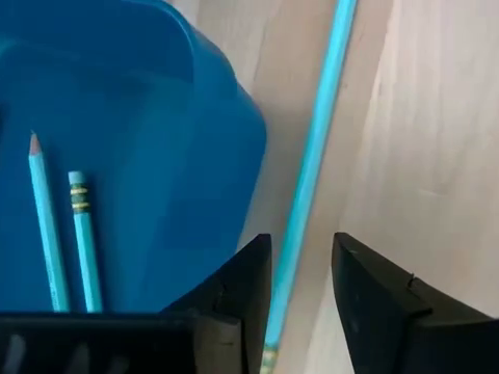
Question: If this photo were mirrored horizontally, on which side of the gripper would the light-blue pencil at (77,178) appear, right or left?
Answer: right

Question: Suppose the light-blue pencil at (77,178) gets nudged to the left in the picture; would it end up more centred?
Answer: no

Question: Is the horizontal gap from the blue bin at (100,73) to the right edge bigger than half the image width?
Answer: yes

